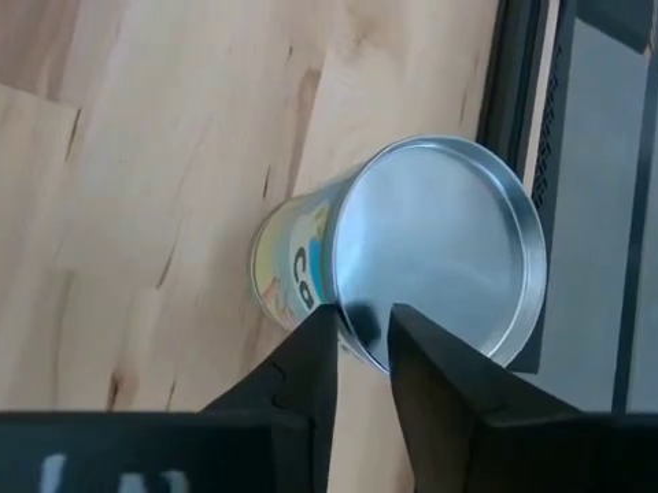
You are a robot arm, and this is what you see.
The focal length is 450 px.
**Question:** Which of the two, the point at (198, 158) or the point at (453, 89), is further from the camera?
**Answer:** The point at (453, 89).

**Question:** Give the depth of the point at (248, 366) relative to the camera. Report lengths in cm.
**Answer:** 19.3 centimeters.

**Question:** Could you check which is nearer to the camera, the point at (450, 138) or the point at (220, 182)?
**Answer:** The point at (450, 138).

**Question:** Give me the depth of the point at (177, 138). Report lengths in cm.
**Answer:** 18.8 centimeters.

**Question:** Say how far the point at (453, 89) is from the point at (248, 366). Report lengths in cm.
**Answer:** 18.6 centimeters.

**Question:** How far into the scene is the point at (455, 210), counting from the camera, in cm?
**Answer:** 12.1 centimeters.

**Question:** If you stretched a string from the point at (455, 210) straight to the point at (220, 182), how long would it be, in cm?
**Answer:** 11.1 centimeters.

